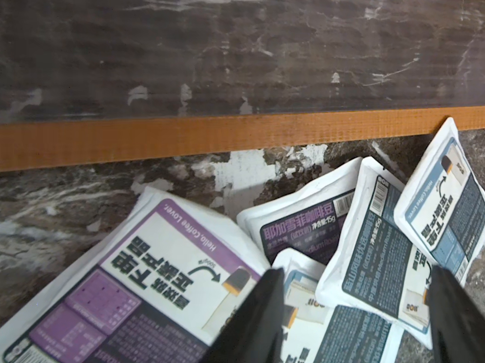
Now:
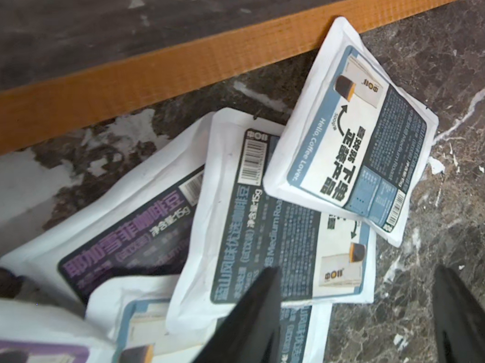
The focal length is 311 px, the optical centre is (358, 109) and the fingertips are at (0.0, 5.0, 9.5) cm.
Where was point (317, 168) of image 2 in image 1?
[423, 214]
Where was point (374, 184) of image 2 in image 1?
[452, 243]
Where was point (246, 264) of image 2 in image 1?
[365, 270]
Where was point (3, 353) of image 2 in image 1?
[240, 269]
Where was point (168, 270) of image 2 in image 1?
[314, 257]
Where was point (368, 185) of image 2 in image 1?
[448, 242]
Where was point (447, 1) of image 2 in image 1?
out of view
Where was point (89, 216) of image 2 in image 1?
[283, 202]
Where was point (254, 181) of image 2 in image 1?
[378, 212]
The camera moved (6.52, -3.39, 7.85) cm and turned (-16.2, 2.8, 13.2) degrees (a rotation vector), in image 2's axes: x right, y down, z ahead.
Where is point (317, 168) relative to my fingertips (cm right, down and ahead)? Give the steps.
In image 1: (423, 214)
Lens distortion: small
Without the rotation = (423, 214) rotated by (16.2, -2.8, -13.2) degrees = (416, 108)
Shift in x = 416 - 317 = 99 px
Pixels from centre = 416 - 358 = 58 px
Depth = (focal length * move right - pixels from centre * move ahead) / shift = (311 * 6.52 - 58 * 7.85) / 99 = (2027.72 - 455.3) / 99 = 1572.42 / 99 = 15.9 cm
Right of the camera ~ -2.1 cm
Down from the camera ~ 2.8 cm
From the fingertips = (right, down, depth) - fingertips = (-2.1, 2.8, 15.9) - (0.0, 5.0, 9.5) = (-2.1, -2.2, 6.4) cm
Between the fingers? no
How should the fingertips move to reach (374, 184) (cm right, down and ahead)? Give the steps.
In image 1: (452, 243)
Lens distortion: small
Without the rotation = (452, 243) rotated by (16.2, -2.8, -13.2) degrees = (446, 127)
Shift in x = 446 - 374 = 72 px
Pixels from centre = 446 - 358 = 88 px
Depth = (focal length * move right - pixels from centre * move ahead) / shift = (311 * 6.52 - 88 * 7.85) / 72 = (2027.72 - 690.8) / 72 = 1336.92 / 72 = 18.6 cm
Right of the camera ~ 0.9 cm
Down from the camera ~ 4.2 cm
From the fingertips = (right, down, depth) - fingertips = (0.9, 4.2, 18.6) - (0.0, 5.0, 9.5) = (0.9, -0.8, 9.1) cm
Between the fingers? no
